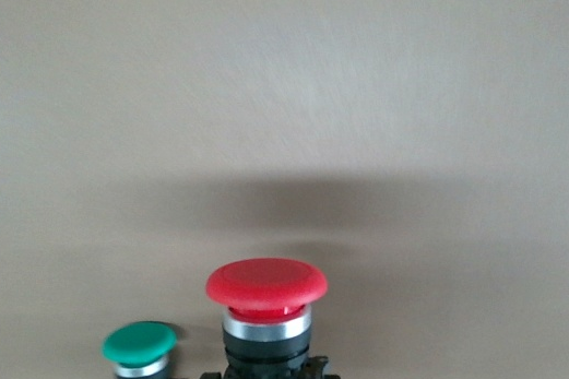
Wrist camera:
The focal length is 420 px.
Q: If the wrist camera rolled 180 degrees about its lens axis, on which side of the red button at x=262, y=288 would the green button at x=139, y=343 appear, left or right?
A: Right.
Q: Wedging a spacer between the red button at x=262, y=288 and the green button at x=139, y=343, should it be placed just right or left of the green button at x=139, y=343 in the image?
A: Right.
